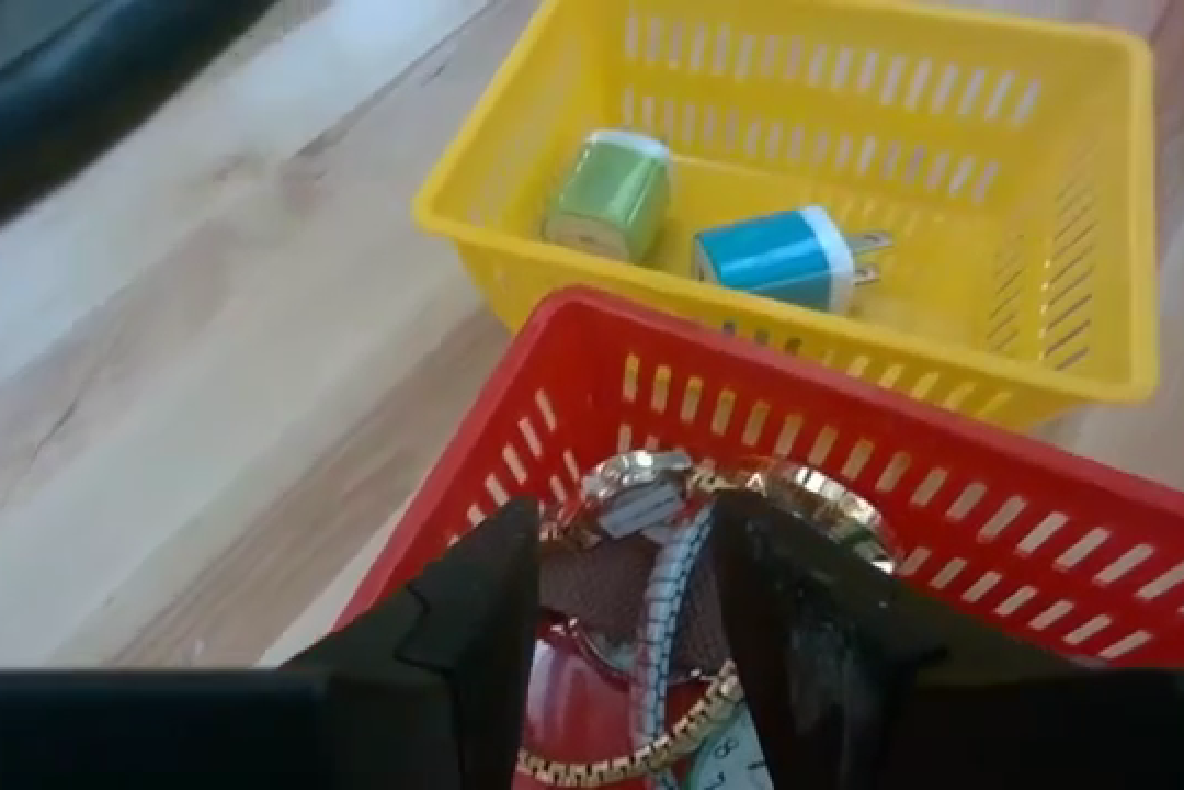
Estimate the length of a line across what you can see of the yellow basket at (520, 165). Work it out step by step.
Real span ≈ 15.3 cm
Edge pixels: (452, 144), (1153, 242)
Span in pixels = √((1153 - 452)² + (242 - 144)²) = 708 px
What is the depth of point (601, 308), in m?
0.14
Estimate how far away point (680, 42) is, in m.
0.21
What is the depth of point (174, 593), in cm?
18.0
